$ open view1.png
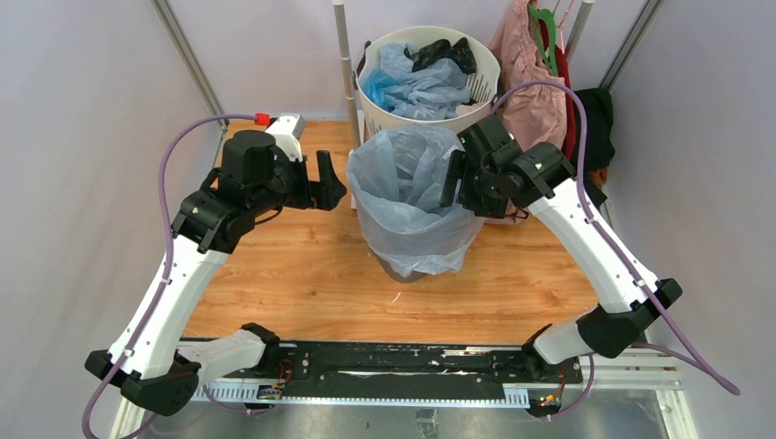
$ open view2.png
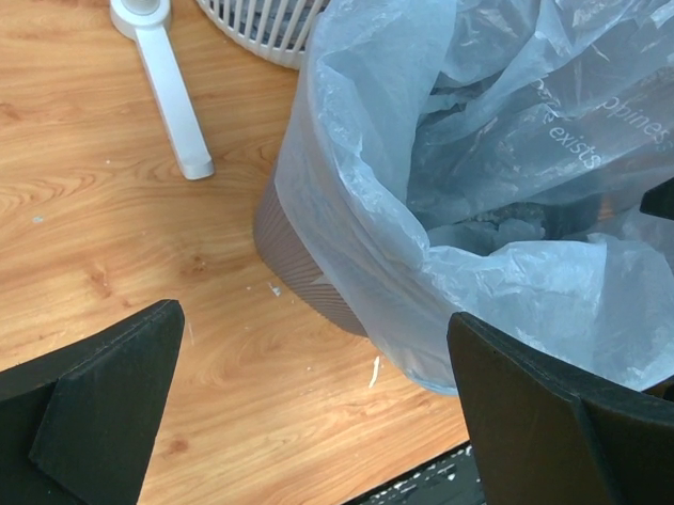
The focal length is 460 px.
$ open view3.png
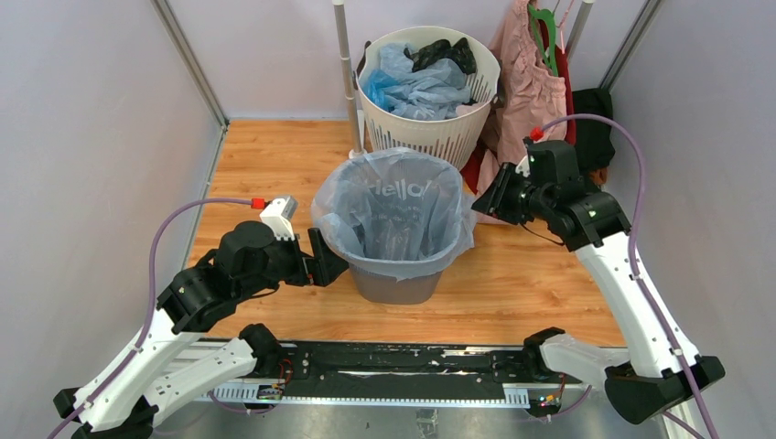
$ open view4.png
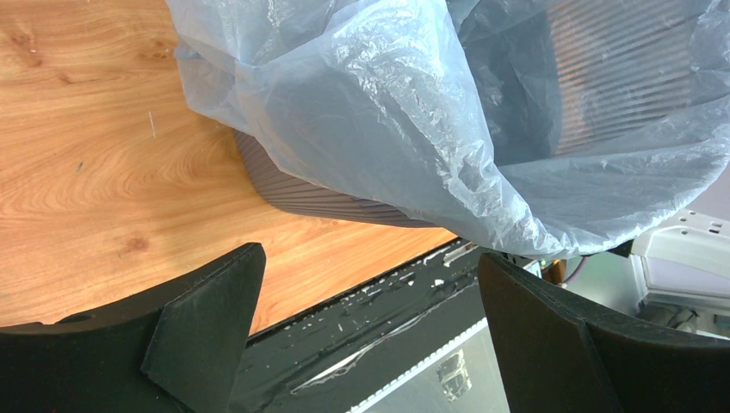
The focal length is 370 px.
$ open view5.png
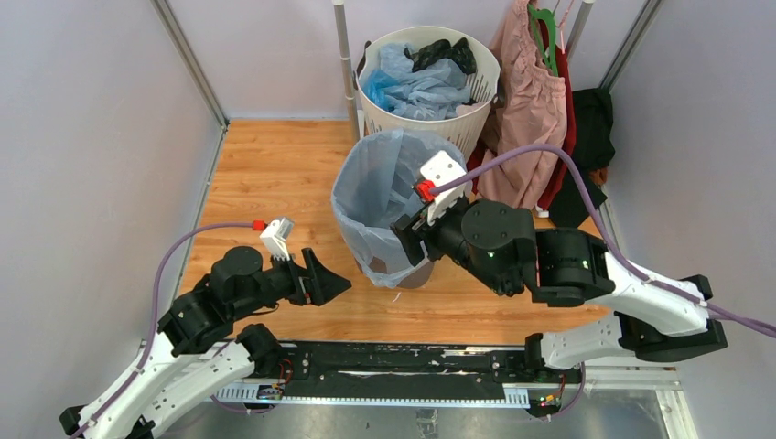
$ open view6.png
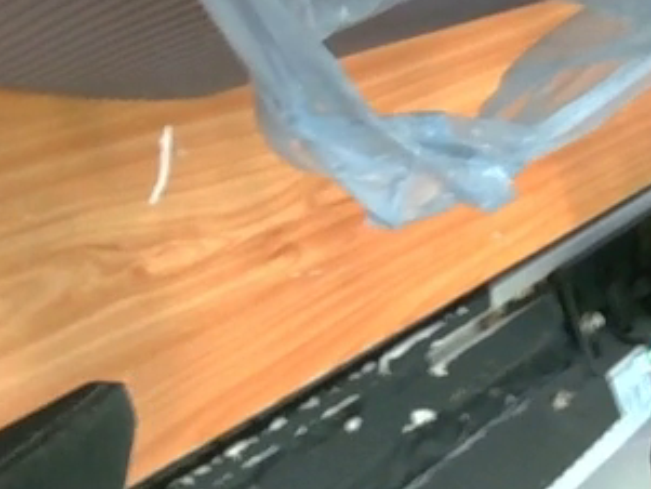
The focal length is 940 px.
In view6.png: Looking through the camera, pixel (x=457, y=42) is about 505 millimeters away.
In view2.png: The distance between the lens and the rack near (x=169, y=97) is 448 millimeters.
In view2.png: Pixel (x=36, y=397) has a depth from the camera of 70 millimeters.
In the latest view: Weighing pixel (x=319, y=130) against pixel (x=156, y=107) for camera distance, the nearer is pixel (x=319, y=130).
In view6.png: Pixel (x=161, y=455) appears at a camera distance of 368 millimeters.
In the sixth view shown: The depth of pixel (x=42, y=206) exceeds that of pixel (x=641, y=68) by 119 millimeters.
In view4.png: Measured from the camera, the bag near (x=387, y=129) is 94 millimeters away.
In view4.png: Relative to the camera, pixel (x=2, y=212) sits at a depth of 270 millimeters.
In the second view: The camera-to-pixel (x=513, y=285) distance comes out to 213 millimeters.
